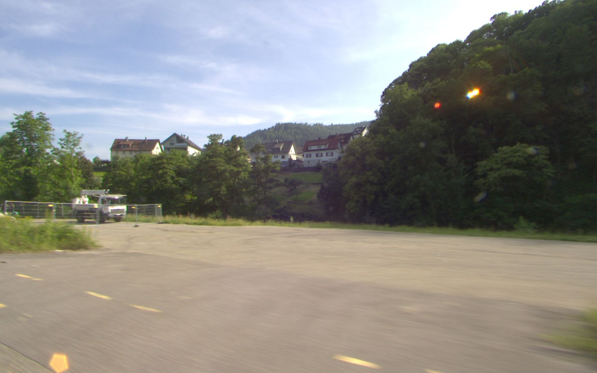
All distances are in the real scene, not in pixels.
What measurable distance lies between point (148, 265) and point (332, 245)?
33.7 feet

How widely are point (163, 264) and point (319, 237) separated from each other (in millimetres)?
14136

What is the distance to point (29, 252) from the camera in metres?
10.6

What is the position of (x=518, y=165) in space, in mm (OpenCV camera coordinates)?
(42260, -3950, 65041)

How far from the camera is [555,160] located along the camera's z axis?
62567 mm

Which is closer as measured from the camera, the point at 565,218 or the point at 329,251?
the point at 329,251

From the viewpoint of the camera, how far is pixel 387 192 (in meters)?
70.2

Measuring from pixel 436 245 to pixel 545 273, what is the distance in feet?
27.0

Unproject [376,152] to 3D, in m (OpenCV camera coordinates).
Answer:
(17.53, -7.30, 76.11)

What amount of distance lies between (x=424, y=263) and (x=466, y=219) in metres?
55.6

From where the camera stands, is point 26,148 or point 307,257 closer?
point 307,257

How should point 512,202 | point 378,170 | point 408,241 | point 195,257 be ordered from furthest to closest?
point 378,170 > point 512,202 > point 408,241 > point 195,257

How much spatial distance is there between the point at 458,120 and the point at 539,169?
56.5 feet

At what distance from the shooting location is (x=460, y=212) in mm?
61145

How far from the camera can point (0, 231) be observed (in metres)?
11.2

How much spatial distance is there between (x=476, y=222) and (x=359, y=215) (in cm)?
2166

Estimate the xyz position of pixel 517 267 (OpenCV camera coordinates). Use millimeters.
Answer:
(6963, 2487, 10679)

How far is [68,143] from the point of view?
154ft

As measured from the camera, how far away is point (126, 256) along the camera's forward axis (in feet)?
34.8

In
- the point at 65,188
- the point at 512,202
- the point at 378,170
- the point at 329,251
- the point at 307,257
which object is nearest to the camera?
the point at 307,257

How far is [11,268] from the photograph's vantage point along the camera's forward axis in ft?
25.4

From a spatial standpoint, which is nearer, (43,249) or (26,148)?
(43,249)

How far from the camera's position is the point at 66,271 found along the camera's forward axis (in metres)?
7.57
